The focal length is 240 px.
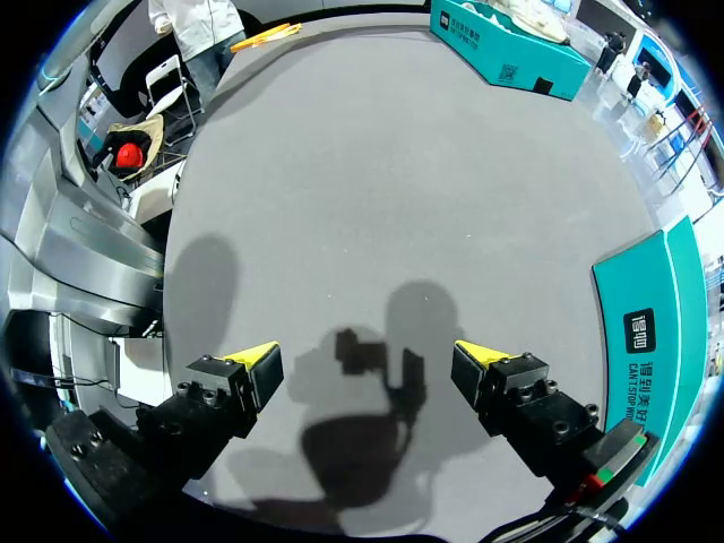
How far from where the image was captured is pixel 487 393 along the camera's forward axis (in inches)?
2.66

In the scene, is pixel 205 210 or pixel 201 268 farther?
pixel 205 210

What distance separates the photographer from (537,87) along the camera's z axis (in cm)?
34.1

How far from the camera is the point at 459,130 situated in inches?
12.05

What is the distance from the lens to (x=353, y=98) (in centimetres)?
33.9

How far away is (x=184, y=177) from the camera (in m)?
0.317

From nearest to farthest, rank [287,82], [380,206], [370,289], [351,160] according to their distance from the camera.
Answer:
[370,289] < [380,206] < [351,160] < [287,82]

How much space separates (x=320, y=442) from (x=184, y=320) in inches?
8.92

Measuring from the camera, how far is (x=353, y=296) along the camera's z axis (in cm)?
24.3

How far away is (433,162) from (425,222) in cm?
9.2

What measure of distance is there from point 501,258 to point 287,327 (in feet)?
0.816

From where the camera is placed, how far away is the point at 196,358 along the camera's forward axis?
22.7 centimetres

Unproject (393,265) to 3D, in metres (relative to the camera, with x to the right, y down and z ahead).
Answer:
(0.027, 0.005, 0.251)

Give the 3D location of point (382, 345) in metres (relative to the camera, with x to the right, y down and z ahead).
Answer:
(0.016, 0.084, 0.227)

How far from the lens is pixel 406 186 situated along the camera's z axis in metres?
0.279

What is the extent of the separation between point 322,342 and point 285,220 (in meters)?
0.148

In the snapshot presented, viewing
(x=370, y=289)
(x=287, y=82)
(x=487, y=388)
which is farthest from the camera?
(x=287, y=82)

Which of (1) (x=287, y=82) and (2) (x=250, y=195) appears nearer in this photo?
(2) (x=250, y=195)

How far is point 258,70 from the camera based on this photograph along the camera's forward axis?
0.414 meters

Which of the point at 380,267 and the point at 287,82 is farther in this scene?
the point at 287,82

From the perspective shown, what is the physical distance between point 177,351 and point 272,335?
158 millimetres

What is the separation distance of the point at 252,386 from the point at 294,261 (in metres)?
0.190

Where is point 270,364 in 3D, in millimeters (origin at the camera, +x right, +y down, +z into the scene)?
(-44, 48, 97)
